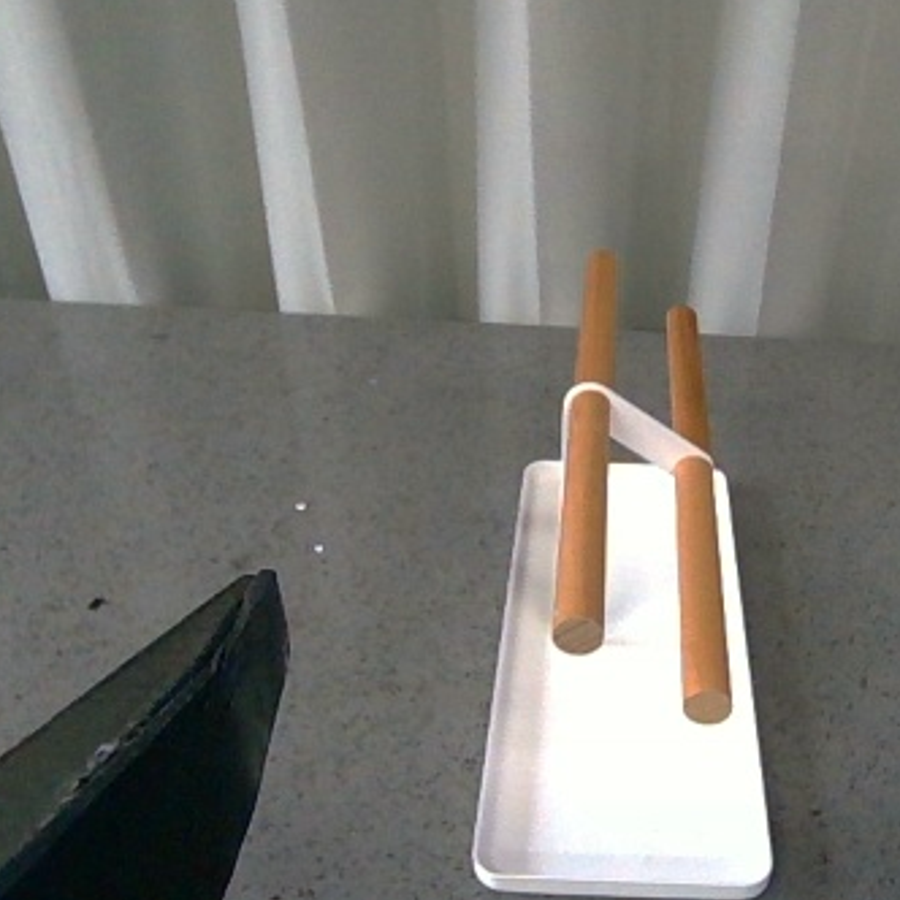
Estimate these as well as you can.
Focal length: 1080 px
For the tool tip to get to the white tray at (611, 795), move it 10 millimeters left, 268 millimeters down and 201 millimeters forward.
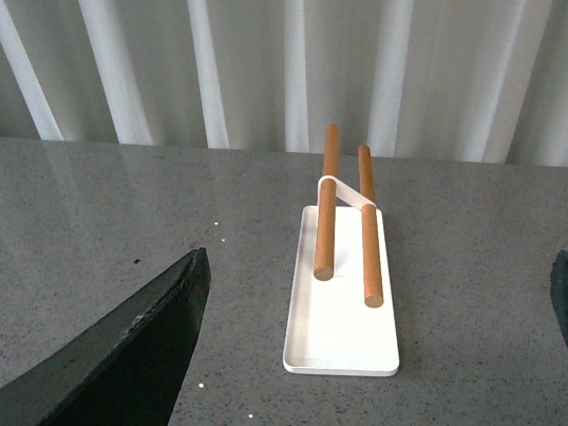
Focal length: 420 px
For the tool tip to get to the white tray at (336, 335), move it 10 millimeters left, 269 millimeters down and 203 millimeters forward.
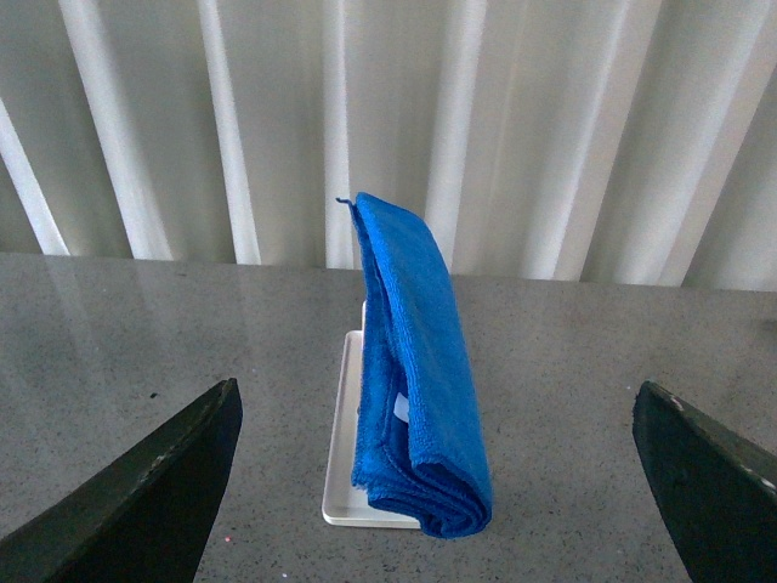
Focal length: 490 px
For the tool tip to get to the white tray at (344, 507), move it 44 millimeters left, 269 millimeters down and 175 millimeters forward.
